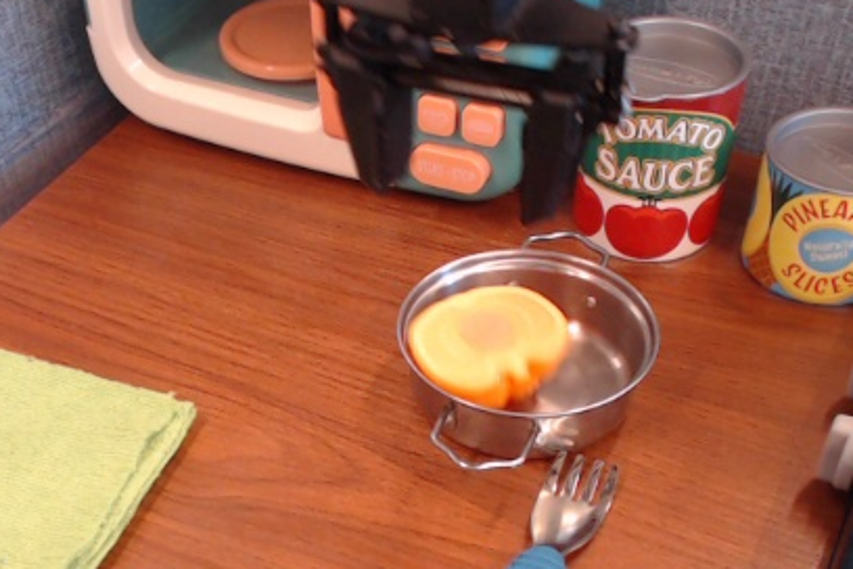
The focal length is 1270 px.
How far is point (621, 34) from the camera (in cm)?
35.9
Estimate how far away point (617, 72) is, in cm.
36.7
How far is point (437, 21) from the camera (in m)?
0.37
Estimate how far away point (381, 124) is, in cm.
40.7
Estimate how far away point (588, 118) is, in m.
0.38
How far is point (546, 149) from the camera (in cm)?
38.1
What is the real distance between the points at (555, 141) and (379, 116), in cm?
6.0
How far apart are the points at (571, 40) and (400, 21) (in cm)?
5.2
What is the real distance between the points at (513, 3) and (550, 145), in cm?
4.2
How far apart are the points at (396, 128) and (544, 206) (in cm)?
5.9
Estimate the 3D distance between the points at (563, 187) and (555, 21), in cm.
4.9
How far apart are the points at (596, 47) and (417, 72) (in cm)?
6.1
